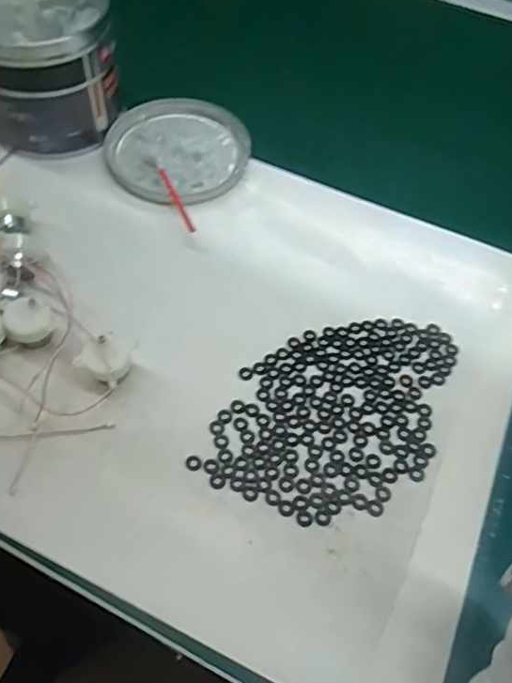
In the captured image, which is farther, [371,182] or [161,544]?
[371,182]

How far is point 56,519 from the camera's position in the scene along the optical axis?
0.322m

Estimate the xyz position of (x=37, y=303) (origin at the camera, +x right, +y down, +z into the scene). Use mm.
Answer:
(-153, -26, 377)

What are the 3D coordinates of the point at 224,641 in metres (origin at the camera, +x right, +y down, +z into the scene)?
(-0.018, 0.167, 0.293)

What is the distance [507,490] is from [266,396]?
17.0 cm

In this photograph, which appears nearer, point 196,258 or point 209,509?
point 209,509

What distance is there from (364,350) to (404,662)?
20.6 centimetres

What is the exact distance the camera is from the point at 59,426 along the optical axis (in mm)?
352

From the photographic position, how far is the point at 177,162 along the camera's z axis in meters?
0.504

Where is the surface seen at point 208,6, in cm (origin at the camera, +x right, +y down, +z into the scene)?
(-10.1, -69.2, 116.7)

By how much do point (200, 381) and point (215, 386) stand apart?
1.1 centimetres

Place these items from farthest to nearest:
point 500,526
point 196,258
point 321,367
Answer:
point 196,258 > point 321,367 > point 500,526

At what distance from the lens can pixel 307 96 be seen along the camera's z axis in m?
1.274

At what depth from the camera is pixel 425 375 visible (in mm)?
402

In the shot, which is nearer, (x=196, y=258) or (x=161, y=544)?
(x=161, y=544)

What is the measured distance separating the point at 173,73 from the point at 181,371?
104.2cm

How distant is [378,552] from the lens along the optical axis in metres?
0.326

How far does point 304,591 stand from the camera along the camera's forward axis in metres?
0.310

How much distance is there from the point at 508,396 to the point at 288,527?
18.9 centimetres

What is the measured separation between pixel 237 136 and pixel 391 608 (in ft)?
1.383

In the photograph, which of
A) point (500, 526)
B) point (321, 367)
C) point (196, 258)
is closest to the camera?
point (500, 526)

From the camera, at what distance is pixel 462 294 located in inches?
17.55

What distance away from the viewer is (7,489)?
32.6 cm
